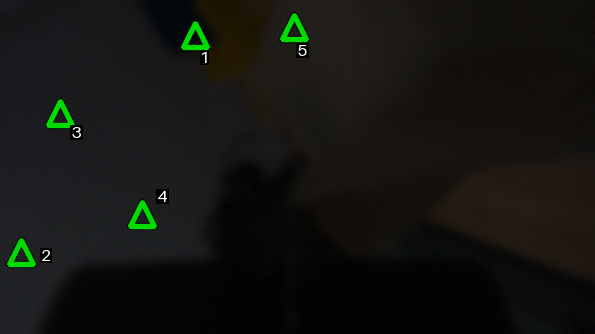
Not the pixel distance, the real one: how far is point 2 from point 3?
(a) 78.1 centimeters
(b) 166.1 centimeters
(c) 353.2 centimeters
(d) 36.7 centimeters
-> d
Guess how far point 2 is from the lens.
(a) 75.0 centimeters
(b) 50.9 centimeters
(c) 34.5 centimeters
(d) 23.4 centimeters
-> a
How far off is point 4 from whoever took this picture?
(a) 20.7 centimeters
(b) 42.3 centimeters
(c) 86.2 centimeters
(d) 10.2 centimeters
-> c
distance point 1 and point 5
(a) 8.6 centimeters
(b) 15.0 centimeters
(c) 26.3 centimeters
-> c
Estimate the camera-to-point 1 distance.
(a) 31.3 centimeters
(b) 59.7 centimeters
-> b
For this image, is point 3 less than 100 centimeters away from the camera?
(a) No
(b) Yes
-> b
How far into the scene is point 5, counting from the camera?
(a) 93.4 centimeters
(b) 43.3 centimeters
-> b
